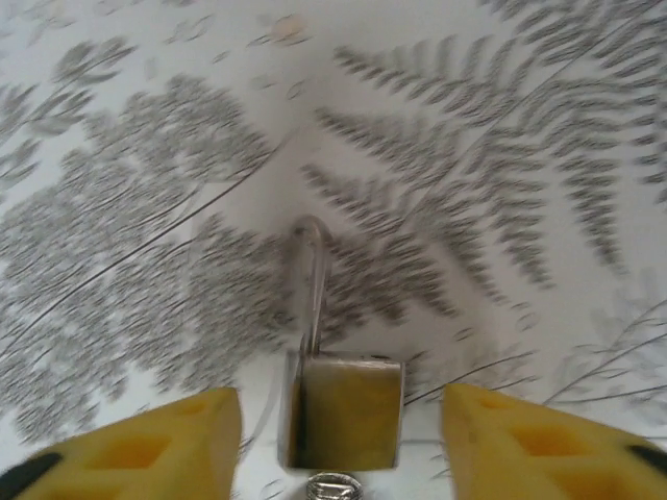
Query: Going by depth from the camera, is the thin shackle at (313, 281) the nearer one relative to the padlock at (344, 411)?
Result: no
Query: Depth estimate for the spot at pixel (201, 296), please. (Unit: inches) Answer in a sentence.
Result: The estimated depth of the spot at pixel (201, 296) from the camera is 5.0 inches.
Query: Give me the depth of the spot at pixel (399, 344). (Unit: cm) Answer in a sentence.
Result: From the lens, the spot at pixel (399, 344) is about 11.4 centimetres away.
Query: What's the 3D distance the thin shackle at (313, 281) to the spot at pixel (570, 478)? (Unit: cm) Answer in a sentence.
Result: The 3D distance between the thin shackle at (313, 281) and the spot at pixel (570, 478) comes to 7.8 centimetres.
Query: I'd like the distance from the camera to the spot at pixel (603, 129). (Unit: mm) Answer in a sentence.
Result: Measured from the camera, the spot at pixel (603, 129) is 108 millimetres away.
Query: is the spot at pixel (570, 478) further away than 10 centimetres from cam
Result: no
